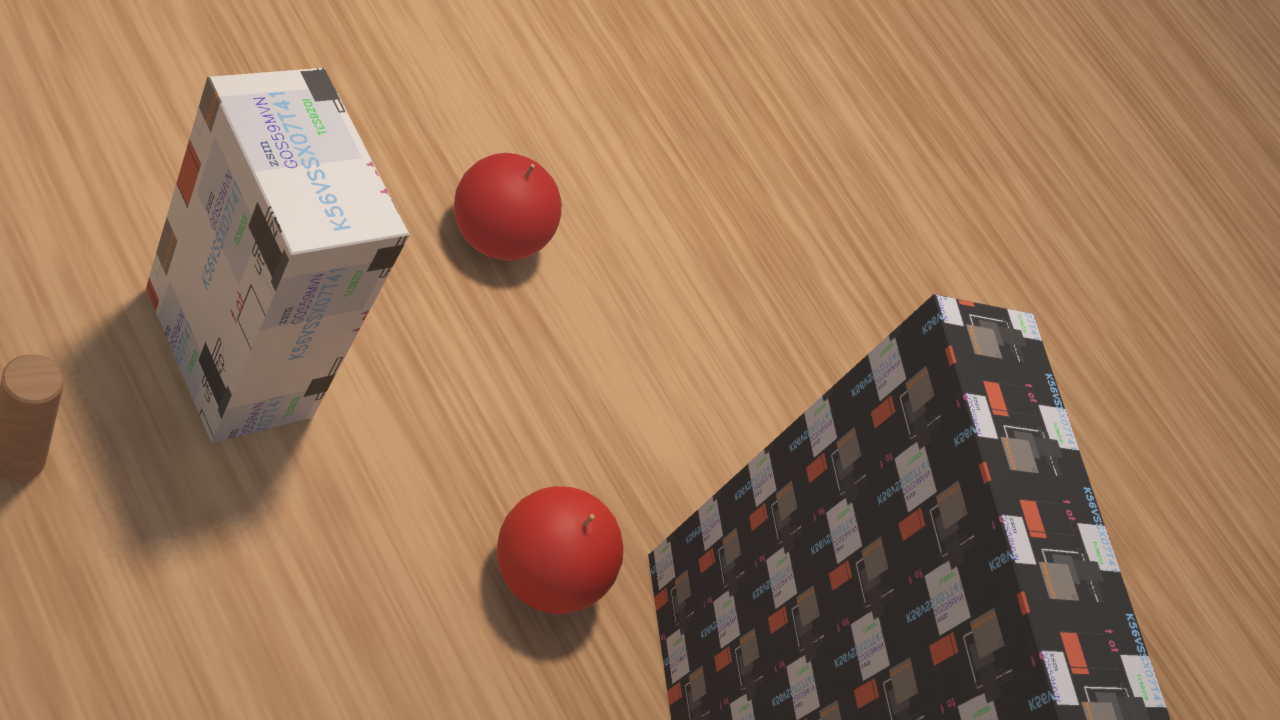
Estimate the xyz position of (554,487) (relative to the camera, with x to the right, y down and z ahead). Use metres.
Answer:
(-0.045, 0.067, 0.690)

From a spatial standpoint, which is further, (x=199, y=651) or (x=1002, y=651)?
(x=199, y=651)

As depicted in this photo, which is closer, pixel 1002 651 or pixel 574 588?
pixel 1002 651

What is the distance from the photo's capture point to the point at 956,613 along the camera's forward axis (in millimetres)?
513

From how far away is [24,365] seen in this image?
1.850ft

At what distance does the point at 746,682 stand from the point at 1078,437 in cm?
45.1

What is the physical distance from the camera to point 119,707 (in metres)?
0.582

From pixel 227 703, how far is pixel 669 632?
0.235 m

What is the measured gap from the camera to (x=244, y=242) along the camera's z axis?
580mm

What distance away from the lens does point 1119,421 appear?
1016 mm

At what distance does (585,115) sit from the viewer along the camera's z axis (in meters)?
0.925

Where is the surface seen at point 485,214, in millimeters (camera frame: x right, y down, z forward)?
(-91, -86, 774)

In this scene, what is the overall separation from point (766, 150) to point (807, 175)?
0.122 feet

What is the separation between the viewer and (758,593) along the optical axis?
64.2cm

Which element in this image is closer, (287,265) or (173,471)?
(287,265)

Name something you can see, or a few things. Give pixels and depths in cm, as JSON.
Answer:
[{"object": "box", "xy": [270, 249], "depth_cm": 56.0}]

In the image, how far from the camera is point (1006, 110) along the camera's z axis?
1.182 meters

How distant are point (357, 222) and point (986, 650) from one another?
1.027ft
